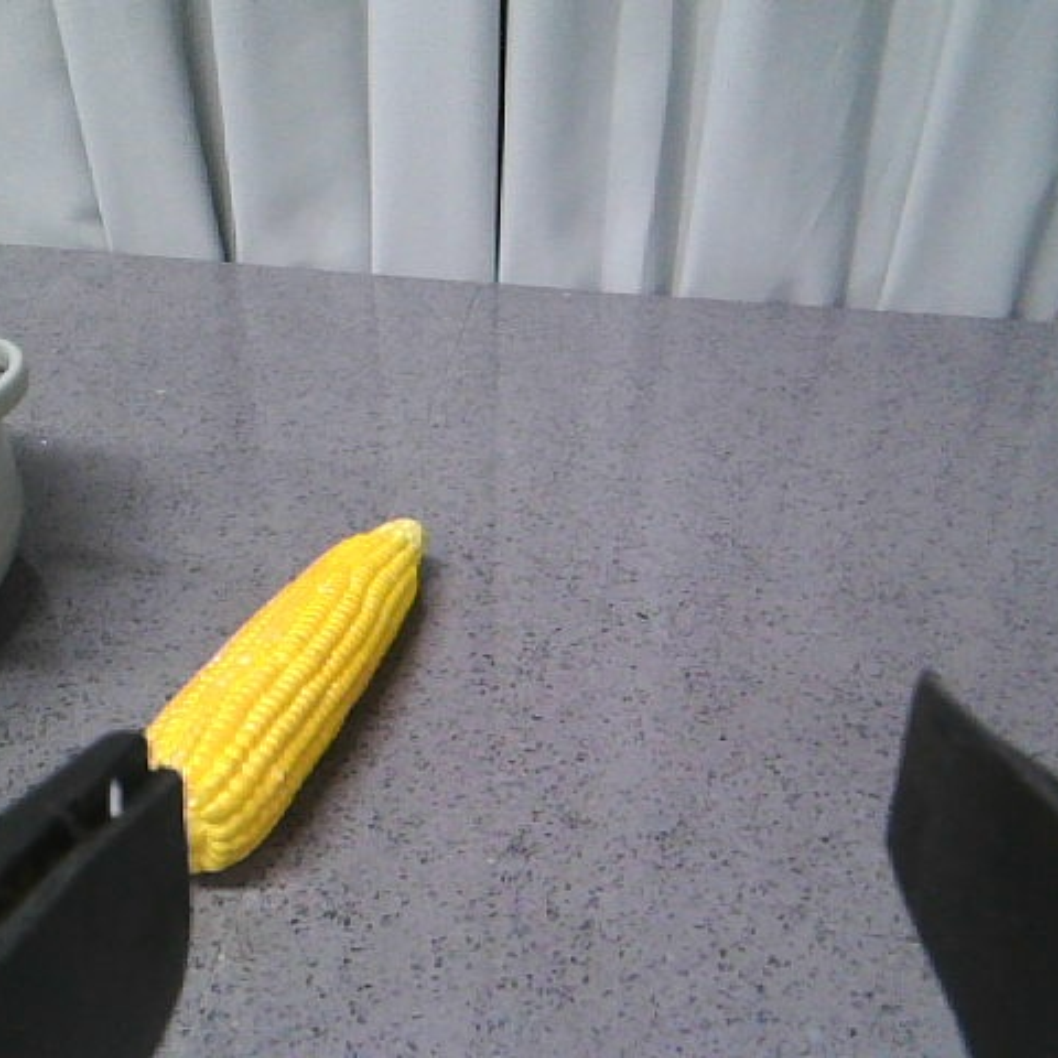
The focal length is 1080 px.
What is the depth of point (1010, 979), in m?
0.09
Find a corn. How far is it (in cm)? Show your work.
Location: (289, 682)
Edges: (228, 643), (343, 724)
Span in the image = √((343 − 228)² + (724 − 643)²) = 141 px
True span ≈ 4.9 cm
Depth = focal length × true span ÷ span in the image = 1080 × 4.9 ÷ 141 = 37.5 cm
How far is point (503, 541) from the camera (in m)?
0.51
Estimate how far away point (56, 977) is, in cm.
8.9
